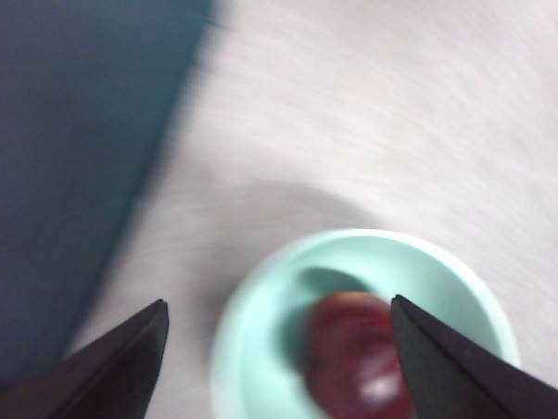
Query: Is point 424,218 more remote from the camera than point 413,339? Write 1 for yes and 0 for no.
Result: 1
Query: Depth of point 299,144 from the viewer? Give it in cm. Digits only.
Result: 23.0
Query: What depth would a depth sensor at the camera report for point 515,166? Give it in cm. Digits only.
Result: 23.0
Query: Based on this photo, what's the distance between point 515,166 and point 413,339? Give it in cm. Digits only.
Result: 16.9
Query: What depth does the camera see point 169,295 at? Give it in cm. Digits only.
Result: 22.4
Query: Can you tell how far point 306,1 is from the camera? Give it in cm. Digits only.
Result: 23.4
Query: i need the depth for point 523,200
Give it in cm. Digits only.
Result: 22.9
